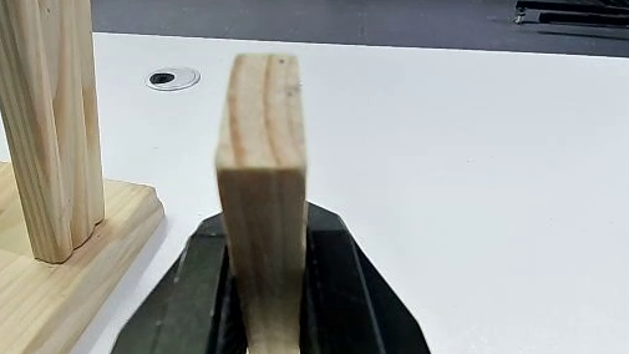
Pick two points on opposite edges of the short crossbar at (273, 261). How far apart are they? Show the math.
Actual size ≈ 1.3 cm
Endpoints: (231, 263), (305, 261)
Size in pixels = √((305 − 231)² + (263 − 261)²) = 74 px
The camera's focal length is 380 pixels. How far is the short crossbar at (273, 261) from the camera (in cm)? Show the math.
Distance from the camera = focal length × actual size ÷ size in pixels = 380 × 1.3 ÷ 74 = 6.7 cm
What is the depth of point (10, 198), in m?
0.243
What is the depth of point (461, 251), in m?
0.234
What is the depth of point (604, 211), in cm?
25.6
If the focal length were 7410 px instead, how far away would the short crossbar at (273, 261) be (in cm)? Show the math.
Distance from the camera = focal length × actual size ÷ size in pixels = 7410 × 1.3 ÷ 74 = 130.2 cm
